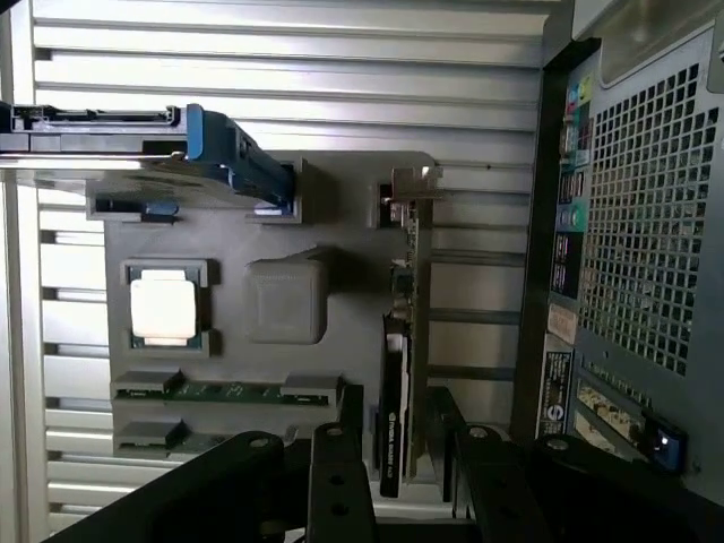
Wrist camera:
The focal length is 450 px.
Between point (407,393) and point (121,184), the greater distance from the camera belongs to point (407,393).
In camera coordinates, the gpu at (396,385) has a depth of 224 mm.
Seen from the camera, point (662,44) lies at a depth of 186 mm.
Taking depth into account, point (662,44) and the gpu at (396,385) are 192 mm apart.
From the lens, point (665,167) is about 171 mm away.
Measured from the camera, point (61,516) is 328 mm away.
